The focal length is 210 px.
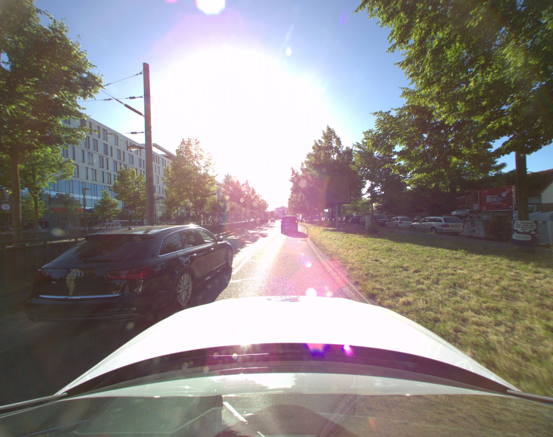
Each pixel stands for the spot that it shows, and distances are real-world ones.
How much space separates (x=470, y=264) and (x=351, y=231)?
12075 millimetres

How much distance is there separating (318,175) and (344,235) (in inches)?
410

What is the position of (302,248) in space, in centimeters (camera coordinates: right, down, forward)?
(117, 163, 1090)

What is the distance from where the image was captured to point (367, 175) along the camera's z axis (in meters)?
14.5

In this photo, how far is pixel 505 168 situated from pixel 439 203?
9961 millimetres

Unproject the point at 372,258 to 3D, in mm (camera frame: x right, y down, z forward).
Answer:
(2889, 1294, 6501)

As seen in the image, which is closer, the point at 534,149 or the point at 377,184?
the point at 534,149

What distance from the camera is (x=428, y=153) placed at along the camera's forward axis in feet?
22.6

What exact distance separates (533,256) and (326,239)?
8.17m

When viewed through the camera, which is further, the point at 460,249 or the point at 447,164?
the point at 460,249

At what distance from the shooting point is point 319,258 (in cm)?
831

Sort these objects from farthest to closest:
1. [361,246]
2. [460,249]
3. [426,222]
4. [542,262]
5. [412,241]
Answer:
[426,222] → [412,241] → [361,246] → [460,249] → [542,262]

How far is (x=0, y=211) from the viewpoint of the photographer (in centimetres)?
3100

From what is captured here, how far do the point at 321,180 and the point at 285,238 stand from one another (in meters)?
9.47

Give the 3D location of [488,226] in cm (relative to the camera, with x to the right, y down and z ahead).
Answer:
(1117, 50, 1109)

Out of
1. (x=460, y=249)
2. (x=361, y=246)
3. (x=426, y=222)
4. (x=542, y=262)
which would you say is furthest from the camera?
(x=426, y=222)

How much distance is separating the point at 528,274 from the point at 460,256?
7.13 ft

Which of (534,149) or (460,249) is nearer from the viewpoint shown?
(534,149)

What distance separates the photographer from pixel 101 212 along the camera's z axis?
3333cm

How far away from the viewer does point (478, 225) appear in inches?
456

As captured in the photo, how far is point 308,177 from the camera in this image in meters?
26.0

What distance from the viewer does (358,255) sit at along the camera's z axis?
7124 mm

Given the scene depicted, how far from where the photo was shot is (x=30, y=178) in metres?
13.9
